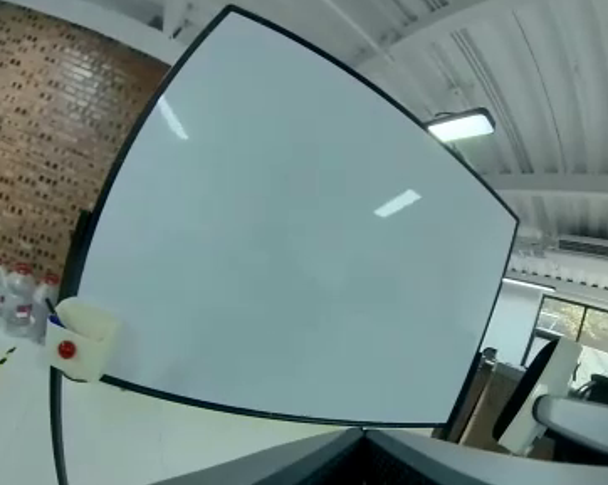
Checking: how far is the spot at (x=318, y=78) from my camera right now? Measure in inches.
24 inches
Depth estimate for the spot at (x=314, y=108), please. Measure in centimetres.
61 centimetres
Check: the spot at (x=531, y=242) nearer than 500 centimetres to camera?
yes
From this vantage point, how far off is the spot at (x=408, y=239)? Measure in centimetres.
68 centimetres
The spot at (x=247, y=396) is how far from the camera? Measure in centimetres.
59 centimetres
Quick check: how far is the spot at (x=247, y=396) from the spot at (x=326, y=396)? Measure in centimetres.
22 centimetres
